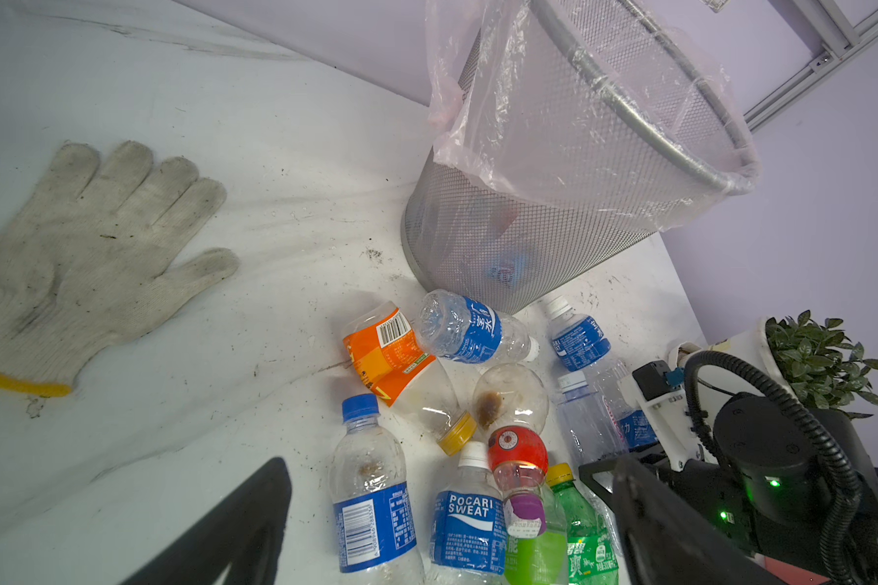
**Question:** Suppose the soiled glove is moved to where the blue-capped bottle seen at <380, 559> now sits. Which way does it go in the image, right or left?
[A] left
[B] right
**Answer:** B

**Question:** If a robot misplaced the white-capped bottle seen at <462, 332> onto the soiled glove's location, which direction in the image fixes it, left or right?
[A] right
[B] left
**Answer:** A

